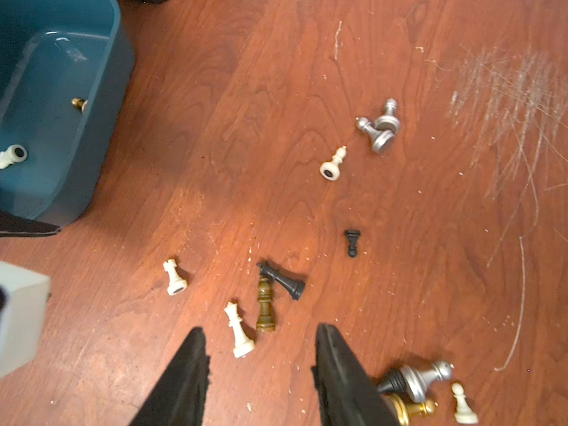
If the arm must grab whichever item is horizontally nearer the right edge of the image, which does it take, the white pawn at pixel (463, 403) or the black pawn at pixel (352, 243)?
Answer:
The white pawn
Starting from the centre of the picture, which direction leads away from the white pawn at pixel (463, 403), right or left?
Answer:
Left
